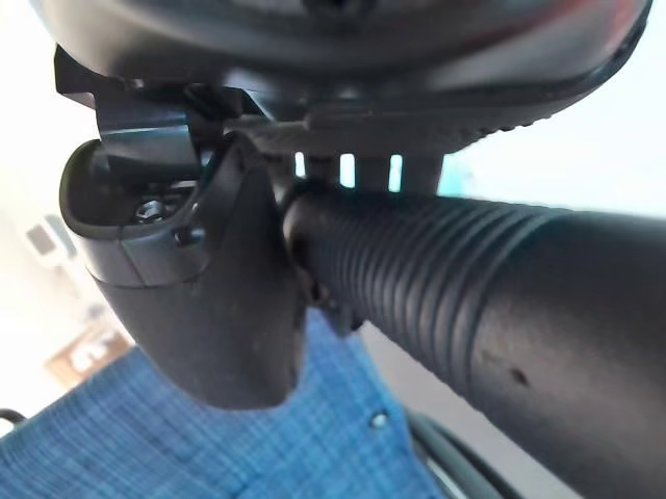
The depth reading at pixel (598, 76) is two inches.
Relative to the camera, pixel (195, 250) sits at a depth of two inches.
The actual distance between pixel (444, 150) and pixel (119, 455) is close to six inches.
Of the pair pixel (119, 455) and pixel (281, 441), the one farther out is pixel (281, 441).
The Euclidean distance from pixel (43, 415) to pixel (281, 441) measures four inches.
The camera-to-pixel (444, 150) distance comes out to three inches.
